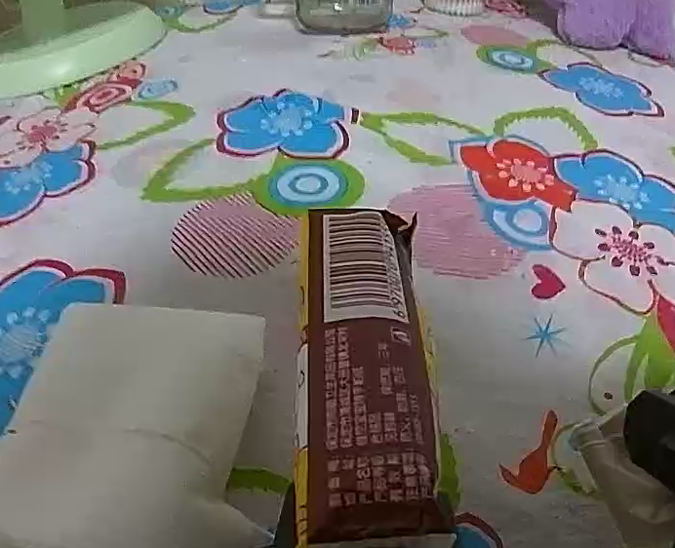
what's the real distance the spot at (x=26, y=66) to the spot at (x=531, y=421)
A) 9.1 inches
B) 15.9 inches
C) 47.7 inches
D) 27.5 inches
B) 15.9 inches
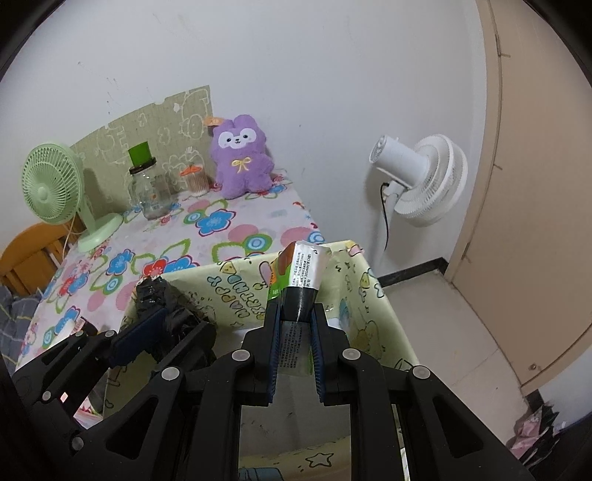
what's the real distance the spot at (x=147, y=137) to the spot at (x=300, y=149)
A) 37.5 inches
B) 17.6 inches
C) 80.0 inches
B) 17.6 inches
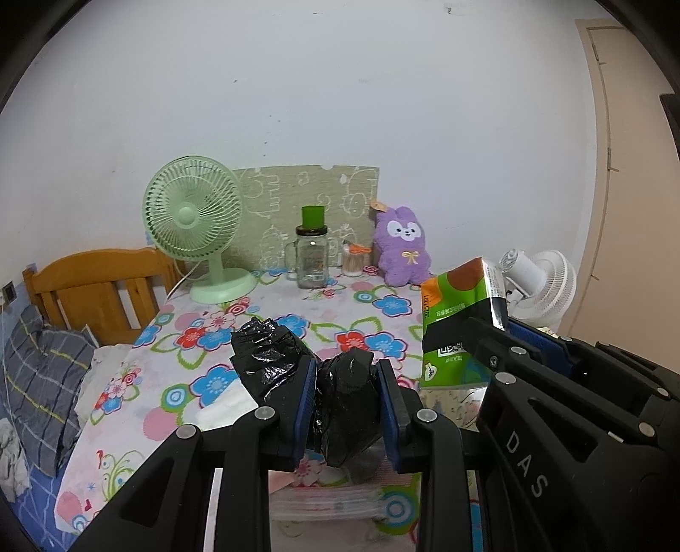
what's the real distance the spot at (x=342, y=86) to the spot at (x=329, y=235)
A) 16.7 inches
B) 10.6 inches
A) 16.7 inches
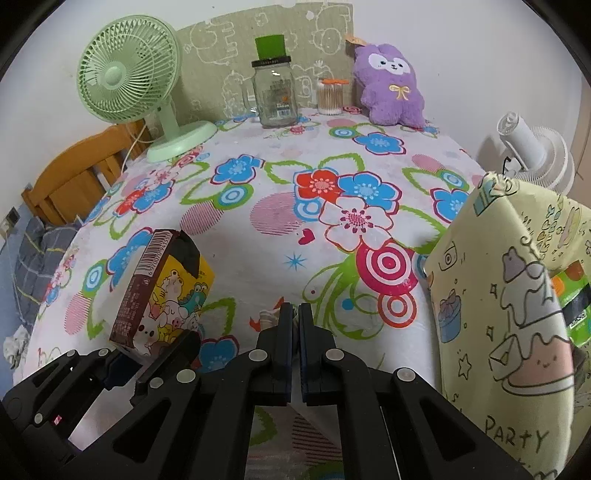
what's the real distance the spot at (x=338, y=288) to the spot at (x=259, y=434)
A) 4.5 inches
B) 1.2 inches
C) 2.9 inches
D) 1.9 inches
A) 4.5 inches
